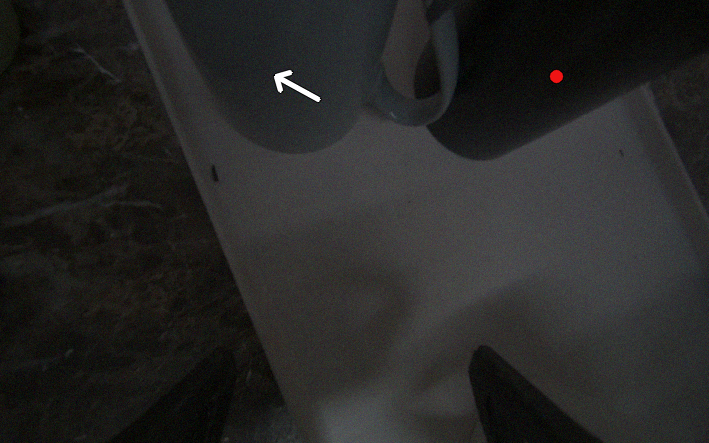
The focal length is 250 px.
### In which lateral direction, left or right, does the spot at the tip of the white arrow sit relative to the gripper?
left

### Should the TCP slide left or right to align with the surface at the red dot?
right

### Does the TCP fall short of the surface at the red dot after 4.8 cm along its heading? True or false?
false

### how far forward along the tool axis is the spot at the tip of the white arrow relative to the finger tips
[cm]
roughly 3 cm

